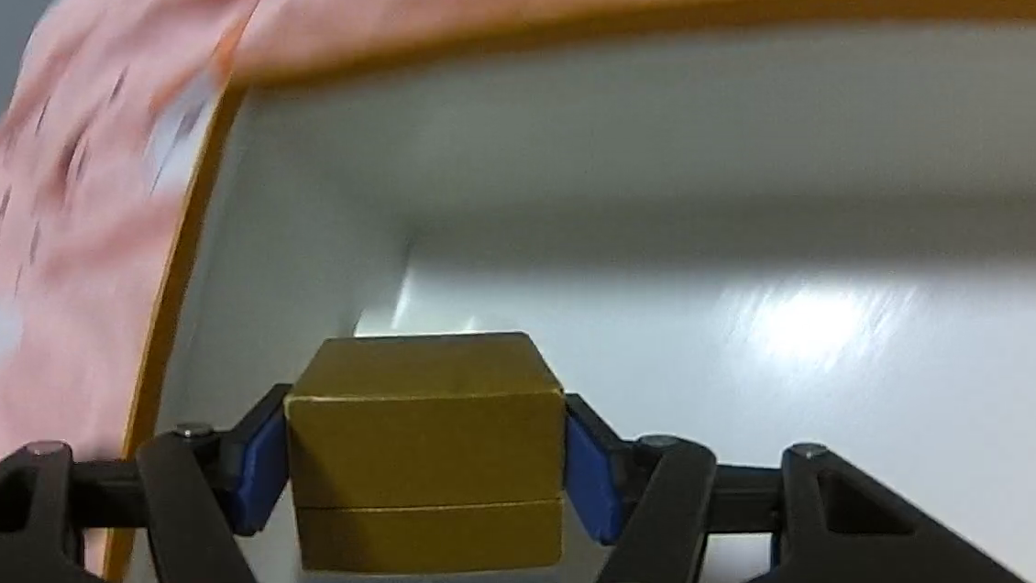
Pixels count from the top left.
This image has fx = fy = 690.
Ignore everything else; how wide is the small brown box located at (392, 421)? (Unit: cm)
Answer:
Roughly 5.1cm.
